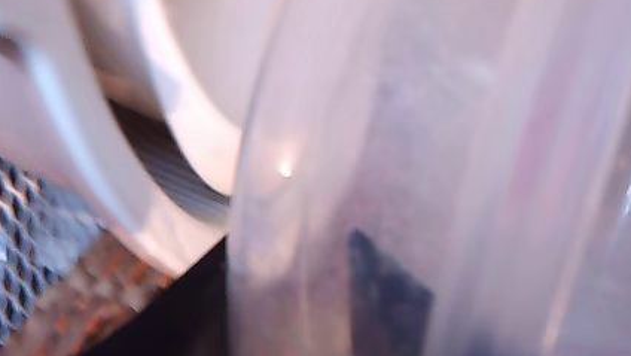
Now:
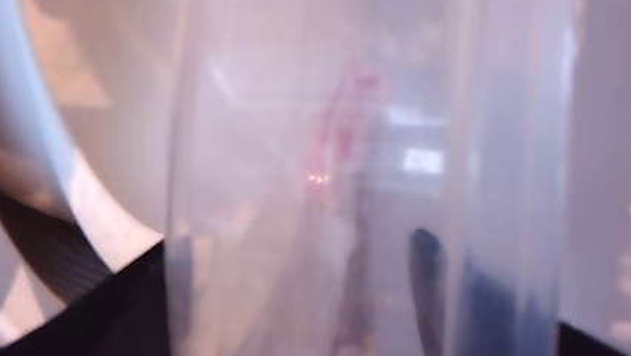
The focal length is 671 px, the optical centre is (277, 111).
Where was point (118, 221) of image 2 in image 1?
[196, 100]
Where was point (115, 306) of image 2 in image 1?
on the gripper
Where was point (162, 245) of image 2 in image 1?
on the gripper
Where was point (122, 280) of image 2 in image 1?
on the gripper
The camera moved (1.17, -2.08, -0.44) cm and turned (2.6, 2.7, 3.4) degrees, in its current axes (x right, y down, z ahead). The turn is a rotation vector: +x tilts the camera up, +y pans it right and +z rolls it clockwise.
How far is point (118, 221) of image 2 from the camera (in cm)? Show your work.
Same point in image 1: (196, 100)
Lens distortion: small
With the camera's turn undone = (196, 100) rotated by (-2.6, -2.7, -3.4) degrees = (164, 136)
Parallax in y = 136 − 221 = -85 px
Pixels from centre = 136 − 111 = 25 px
Depth = (focal length × move down − pixels from centre × move ahead) / parallax = (671 × (-2.08) − 25 × (-0.44)) / (-85) = (-1395.68 − (-11)) / (-85) = -1384.68 / (-85) = 16.3 cm
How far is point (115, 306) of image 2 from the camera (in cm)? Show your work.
Same point in image 1: it moves with the camera, so can't triangulate
Depth ≈ 10.1 cm
